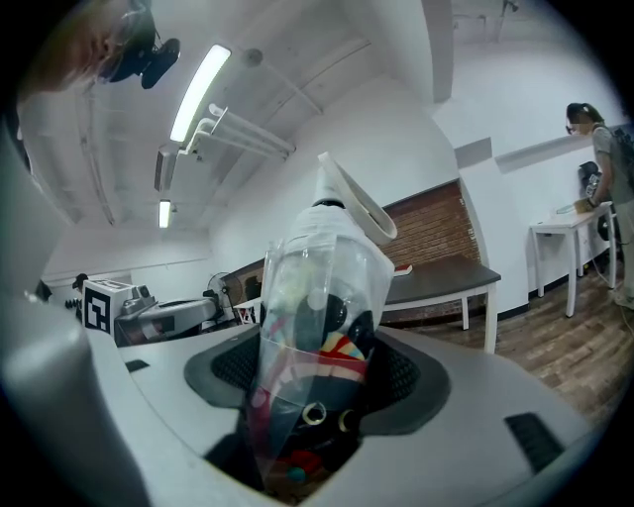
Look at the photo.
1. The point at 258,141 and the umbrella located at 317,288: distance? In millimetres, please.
That's roughly 2482mm.
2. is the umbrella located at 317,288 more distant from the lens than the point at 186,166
No
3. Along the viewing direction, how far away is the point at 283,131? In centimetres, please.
It's 199.2cm away.
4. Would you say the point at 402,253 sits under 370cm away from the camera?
Yes
